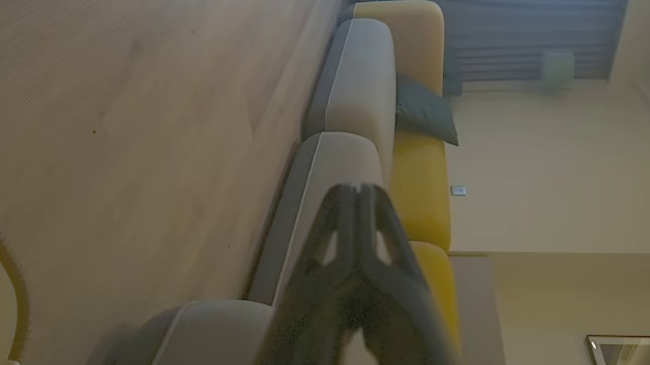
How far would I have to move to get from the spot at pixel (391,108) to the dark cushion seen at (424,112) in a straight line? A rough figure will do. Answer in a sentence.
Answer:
A string stretched from the spot at pixel (391,108) to the dark cushion seen at (424,112) would measure 0.5 metres.
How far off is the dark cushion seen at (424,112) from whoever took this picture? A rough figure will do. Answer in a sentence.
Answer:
Looking through the camera, the dark cushion seen at (424,112) is about 3.0 metres away.
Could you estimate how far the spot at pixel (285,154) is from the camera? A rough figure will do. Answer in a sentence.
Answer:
From the lens, the spot at pixel (285,154) is about 2.0 metres away.
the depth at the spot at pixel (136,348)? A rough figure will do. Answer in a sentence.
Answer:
The z-distance from the camera to the spot at pixel (136,348) is 0.8 metres.
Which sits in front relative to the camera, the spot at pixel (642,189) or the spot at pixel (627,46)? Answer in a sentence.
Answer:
The nearer to the camera, of the spot at pixel (642,189) and the spot at pixel (627,46), is the spot at pixel (642,189).
